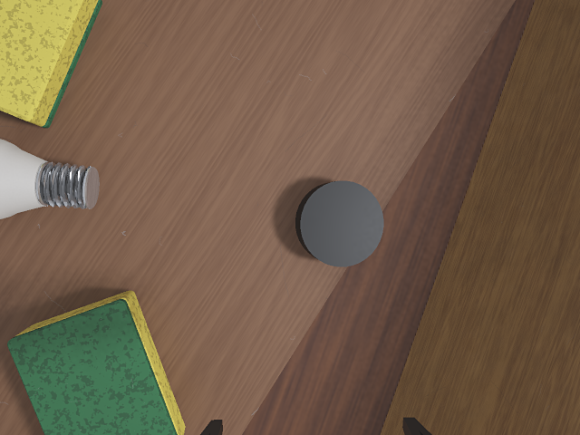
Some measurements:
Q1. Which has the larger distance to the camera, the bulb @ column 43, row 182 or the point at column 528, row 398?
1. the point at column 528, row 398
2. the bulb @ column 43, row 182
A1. 1

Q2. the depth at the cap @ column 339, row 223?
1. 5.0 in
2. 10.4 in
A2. 2

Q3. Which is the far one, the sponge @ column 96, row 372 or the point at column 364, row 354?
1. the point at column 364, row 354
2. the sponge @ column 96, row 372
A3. 1

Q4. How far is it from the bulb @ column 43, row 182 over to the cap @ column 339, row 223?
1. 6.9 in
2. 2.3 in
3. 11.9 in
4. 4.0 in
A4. 1

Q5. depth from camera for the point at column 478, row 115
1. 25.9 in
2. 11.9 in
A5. 2

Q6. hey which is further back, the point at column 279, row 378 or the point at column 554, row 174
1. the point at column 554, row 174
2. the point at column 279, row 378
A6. 1

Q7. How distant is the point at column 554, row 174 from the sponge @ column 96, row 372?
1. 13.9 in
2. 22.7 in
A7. 2

